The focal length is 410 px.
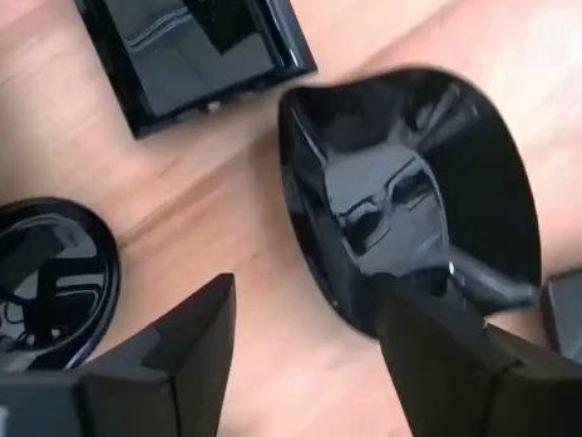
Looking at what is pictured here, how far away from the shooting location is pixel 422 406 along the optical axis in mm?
80

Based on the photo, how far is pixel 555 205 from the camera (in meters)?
0.178

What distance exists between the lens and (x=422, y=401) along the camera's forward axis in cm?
8.0

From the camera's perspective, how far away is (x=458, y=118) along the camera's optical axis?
0.136 metres

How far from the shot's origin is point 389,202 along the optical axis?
0.126m

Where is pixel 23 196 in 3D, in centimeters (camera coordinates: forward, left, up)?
(12.2, 8.4, 0.7)

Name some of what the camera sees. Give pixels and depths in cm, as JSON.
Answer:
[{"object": "leaf plate", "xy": [405, 194], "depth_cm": 12.8}]

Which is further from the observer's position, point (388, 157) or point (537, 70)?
point (537, 70)

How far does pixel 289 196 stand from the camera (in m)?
0.125

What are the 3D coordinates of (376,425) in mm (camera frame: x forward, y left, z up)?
(155, -33, -79)

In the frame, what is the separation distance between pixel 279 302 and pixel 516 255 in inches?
3.26

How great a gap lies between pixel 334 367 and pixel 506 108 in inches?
4.95

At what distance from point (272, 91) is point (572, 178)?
0.136 m

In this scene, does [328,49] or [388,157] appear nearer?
[388,157]

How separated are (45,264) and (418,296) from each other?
0.337 feet

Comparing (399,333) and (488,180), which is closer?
(399,333)

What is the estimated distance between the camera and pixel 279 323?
0.474 ft

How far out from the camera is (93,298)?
120mm
